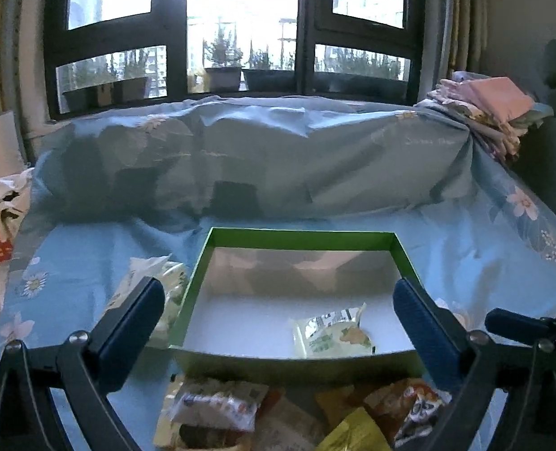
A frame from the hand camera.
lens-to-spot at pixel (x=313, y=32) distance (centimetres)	99.5
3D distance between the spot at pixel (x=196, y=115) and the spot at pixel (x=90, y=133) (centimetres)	26.7
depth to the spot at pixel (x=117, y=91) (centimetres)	99.5
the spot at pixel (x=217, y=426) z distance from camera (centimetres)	18.9
